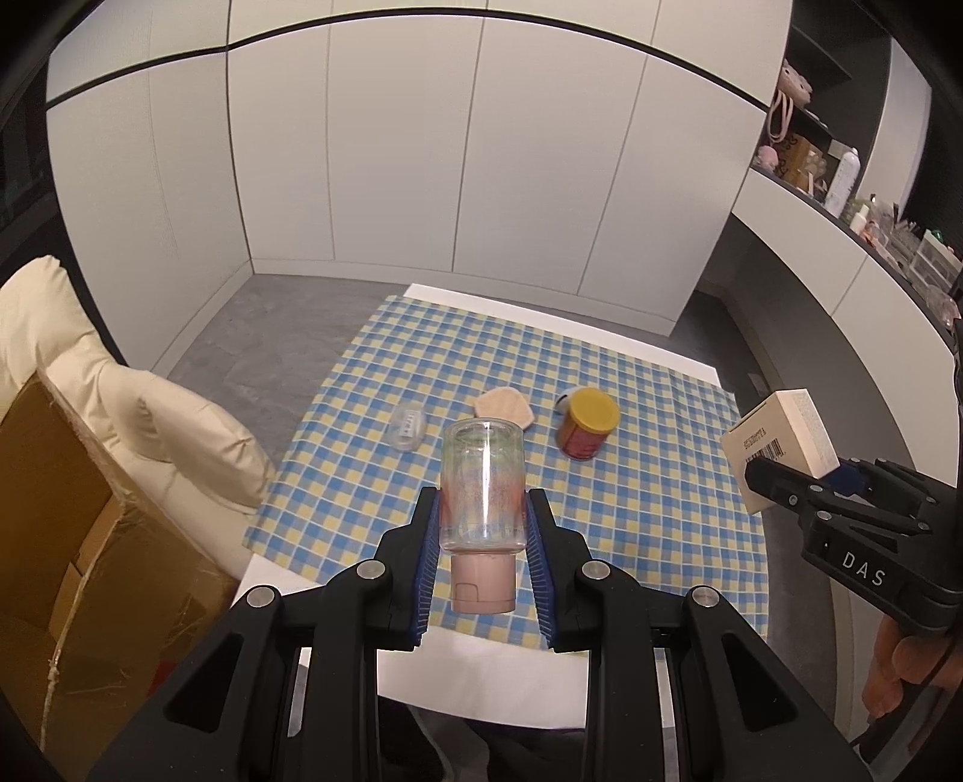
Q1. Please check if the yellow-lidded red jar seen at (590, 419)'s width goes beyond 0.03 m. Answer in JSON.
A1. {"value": true}

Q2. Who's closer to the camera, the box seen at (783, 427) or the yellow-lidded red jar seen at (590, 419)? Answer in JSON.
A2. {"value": "box"}

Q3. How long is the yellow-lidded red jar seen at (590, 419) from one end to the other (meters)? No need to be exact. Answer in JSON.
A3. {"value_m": 0.08}

